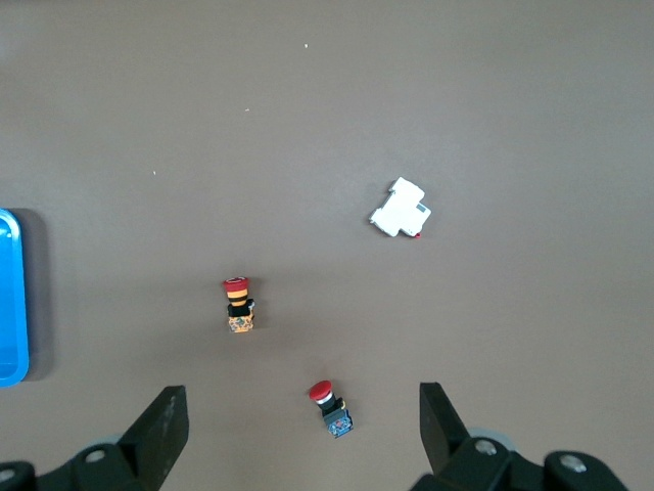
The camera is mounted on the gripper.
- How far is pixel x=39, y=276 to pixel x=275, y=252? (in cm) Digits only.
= 36.2
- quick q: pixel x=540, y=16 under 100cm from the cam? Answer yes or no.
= Yes
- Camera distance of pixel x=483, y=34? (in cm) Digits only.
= 58.2
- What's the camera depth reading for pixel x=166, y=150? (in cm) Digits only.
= 58.7
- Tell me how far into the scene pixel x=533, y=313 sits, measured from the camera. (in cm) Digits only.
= 61.1
